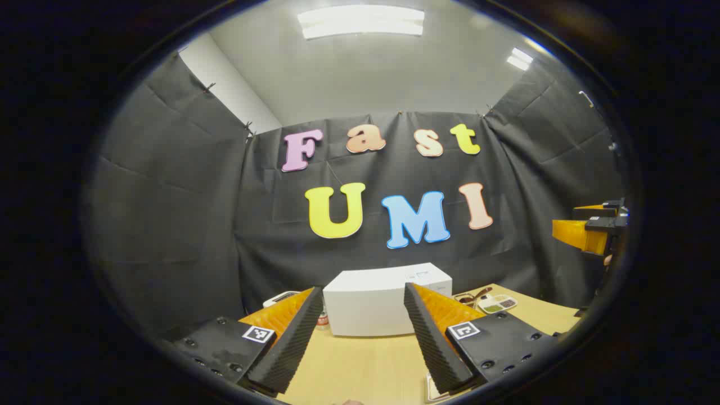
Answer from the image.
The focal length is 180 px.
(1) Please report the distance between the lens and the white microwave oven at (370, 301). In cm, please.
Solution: 52.3 centimetres
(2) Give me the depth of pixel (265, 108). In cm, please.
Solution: 211.0 centimetres
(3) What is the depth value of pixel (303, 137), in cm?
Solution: 117.8 centimetres
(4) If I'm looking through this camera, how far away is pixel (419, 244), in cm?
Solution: 93.2 centimetres
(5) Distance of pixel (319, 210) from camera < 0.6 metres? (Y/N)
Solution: N
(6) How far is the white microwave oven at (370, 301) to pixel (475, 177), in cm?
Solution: 103.9 centimetres
